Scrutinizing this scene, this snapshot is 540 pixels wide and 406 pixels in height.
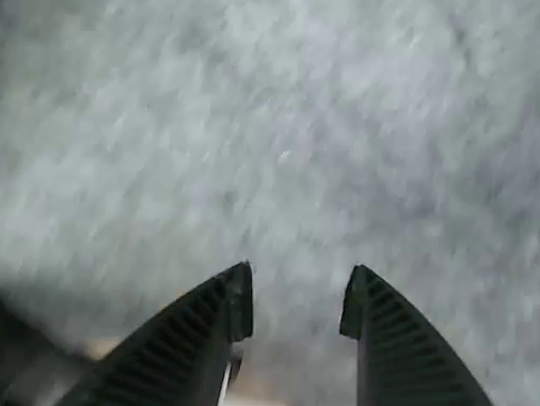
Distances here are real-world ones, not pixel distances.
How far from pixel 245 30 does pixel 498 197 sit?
0.109 meters

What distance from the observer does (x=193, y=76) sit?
0.540ft

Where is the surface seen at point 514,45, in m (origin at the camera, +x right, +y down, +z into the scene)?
(0.081, -0.052, 0.160)

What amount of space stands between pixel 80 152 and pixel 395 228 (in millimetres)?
119

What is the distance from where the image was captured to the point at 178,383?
9.1cm

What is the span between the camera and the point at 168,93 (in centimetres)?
16.7

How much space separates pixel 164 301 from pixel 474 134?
0.443ft

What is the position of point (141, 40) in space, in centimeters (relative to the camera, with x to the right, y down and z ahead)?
(-4.2, -5.4, 16.0)

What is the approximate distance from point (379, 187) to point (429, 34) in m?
0.055

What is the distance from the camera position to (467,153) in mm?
173

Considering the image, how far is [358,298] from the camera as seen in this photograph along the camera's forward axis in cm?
11.8

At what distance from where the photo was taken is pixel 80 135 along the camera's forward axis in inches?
6.78

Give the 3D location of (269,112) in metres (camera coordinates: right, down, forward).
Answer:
(0.000, -0.032, 0.169)

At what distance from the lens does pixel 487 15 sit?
15.7cm

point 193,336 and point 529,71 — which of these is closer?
point 193,336

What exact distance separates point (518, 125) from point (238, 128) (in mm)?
98

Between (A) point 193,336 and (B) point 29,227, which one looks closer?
(A) point 193,336

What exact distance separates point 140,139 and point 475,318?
0.150 meters

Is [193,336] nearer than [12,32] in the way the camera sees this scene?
Yes

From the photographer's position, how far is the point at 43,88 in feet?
0.544

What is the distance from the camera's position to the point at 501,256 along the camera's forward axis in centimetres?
18.8
